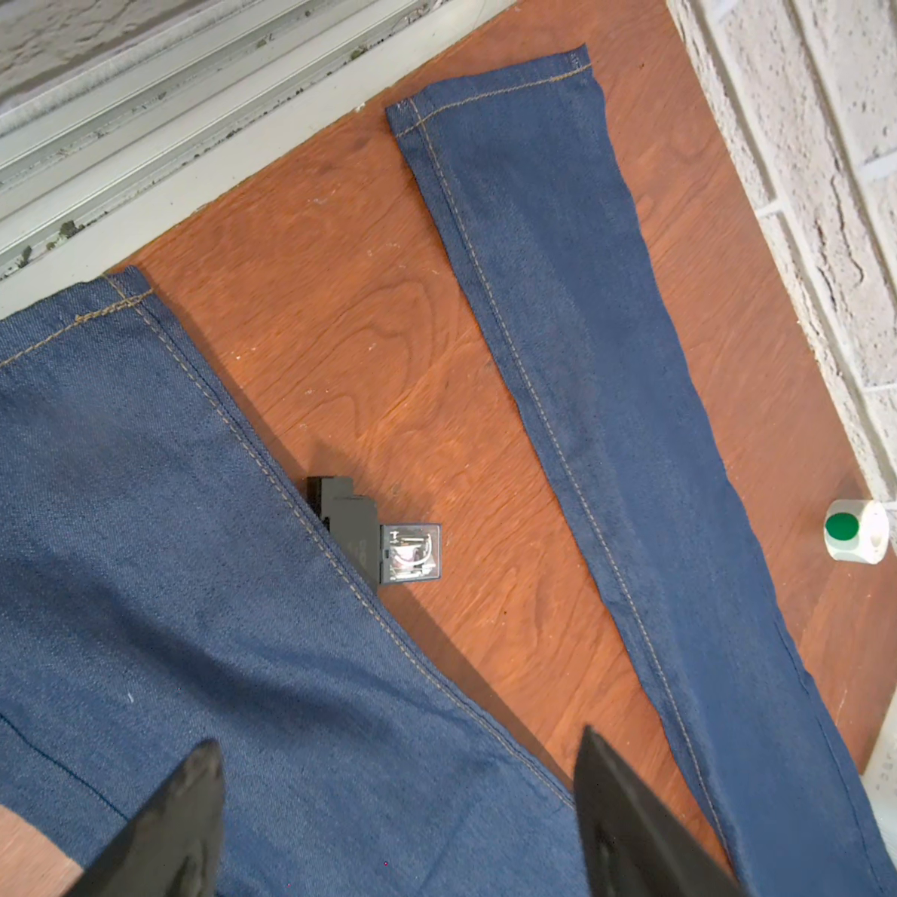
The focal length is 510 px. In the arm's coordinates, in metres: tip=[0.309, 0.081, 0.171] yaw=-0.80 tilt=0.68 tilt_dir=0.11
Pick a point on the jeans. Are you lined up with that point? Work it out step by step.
Jeans: pixel (502, 136)
Where the gripper would land, going straight down: (246, 608)
Offset right in the picture ≈ 0.147 m
Offset up in the picture ≈ 0.250 m
Picture right, in the arm's axes = (cos(yaw), sin(yaw)) = (cos(-0.80), sin(-0.80)) = (0.697, -0.717)
Picture up, in the arm's axes = (-sin(yaw), cos(yaw)) = (0.717, 0.697)
Move = offset right × picture right + offset up × picture up = 0.147 × (0.697, -0.717) + 0.250 × (0.717, 0.697) = (0.282, 0.069) m
Target = tip + move = (0.309, 0.081) + (0.282, 0.069) = (0.591, 0.150) m
Length of the move = √(0.282² + 0.069²) = 0.290 m
Lined up (within 0.02 m)? 0.290 ≥ 0.02, so no
